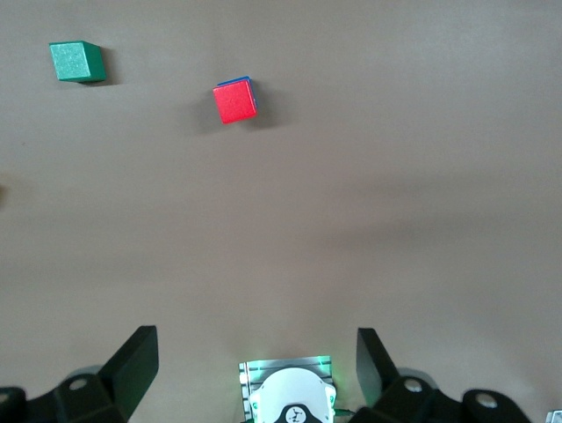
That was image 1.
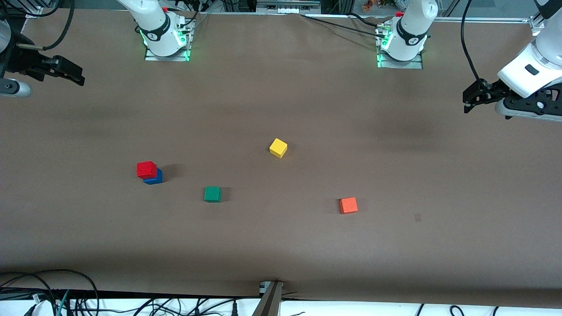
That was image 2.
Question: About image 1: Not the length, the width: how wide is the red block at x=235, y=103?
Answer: Roughly 2.2 in.

